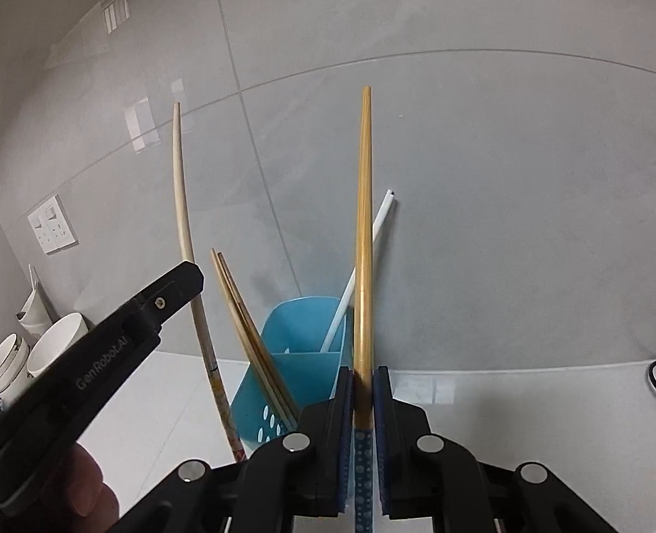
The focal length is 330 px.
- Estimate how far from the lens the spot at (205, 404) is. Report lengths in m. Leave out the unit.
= 0.407
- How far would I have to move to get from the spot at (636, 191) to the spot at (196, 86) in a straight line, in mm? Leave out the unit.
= 387
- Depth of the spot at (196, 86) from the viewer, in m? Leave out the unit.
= 0.251
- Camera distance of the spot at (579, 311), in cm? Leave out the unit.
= 26.1
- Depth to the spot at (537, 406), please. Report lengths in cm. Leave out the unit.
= 28.2
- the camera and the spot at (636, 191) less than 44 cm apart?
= Yep
